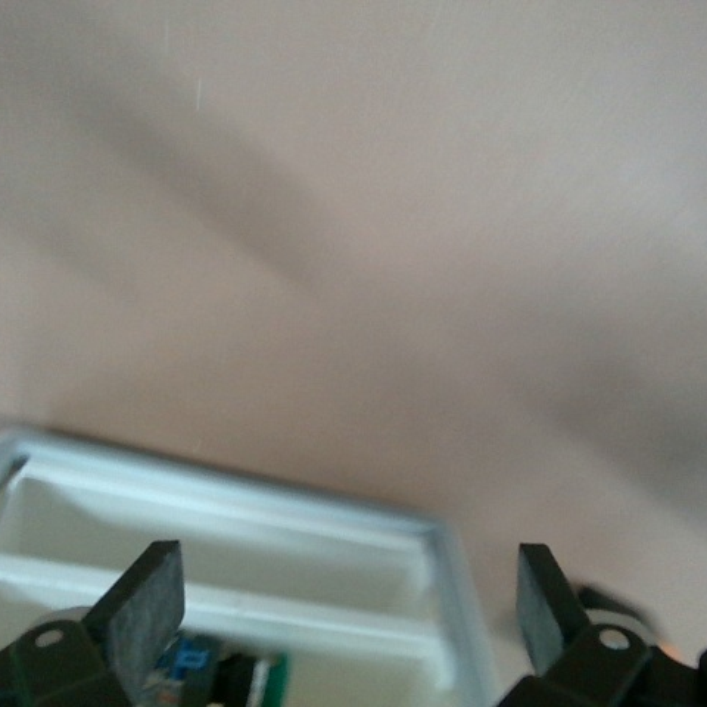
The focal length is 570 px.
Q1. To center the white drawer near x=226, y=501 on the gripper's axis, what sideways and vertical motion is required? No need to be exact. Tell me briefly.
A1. Go 9 cm left and 4 cm down.

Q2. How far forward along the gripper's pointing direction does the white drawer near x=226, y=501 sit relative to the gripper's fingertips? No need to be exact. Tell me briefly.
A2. Something like 18 cm.

